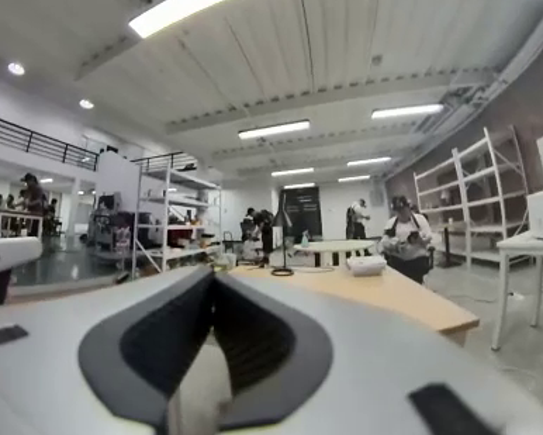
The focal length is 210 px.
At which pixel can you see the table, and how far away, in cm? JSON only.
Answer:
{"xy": [383, 292], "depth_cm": 95.2}

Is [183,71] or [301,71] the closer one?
[183,71]

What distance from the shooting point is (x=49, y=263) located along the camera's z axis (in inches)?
89.28

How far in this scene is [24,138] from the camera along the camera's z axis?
12.229 ft

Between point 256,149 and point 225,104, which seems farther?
point 256,149

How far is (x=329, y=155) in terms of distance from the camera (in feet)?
18.49

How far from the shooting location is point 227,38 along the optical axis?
169.6 cm

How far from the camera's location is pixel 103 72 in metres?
1.72

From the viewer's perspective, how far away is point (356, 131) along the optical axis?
473.6 centimetres

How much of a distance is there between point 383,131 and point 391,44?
285.2cm

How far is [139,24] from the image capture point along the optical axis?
0.96 meters

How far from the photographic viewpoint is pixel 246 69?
2.27 m

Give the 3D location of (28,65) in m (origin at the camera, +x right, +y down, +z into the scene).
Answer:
(-3.019, -1.782, 1.073)

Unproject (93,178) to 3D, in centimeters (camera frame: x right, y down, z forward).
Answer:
(-740.0, -131.2, 681.7)

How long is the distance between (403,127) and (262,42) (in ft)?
13.60

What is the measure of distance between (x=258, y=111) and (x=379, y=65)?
75.53 inches

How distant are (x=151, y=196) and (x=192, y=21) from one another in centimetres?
254.2

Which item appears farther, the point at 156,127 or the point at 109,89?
the point at 156,127
